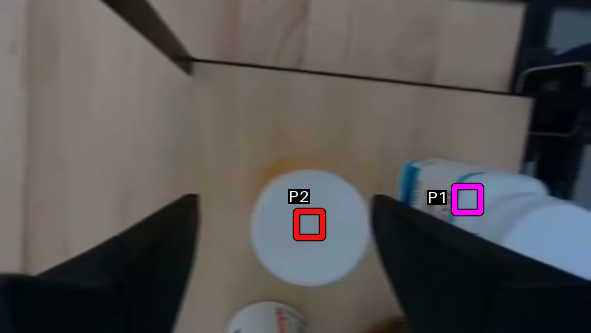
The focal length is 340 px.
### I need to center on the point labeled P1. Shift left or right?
Right

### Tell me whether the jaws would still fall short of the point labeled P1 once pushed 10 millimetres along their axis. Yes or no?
Yes

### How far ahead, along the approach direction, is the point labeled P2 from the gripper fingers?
Around 15 millimetres

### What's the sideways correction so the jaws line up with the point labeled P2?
9 millimetres right

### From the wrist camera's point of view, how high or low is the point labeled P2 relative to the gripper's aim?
14 millimetres down

